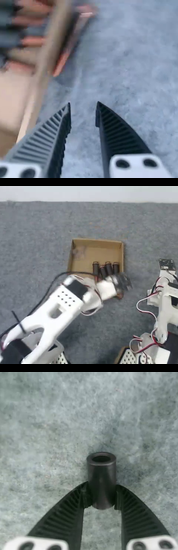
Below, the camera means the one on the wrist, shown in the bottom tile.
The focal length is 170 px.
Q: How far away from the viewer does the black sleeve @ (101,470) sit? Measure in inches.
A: 4.0 in
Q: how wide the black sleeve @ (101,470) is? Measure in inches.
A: 0.7 in
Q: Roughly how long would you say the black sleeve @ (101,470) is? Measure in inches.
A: 1.6 in
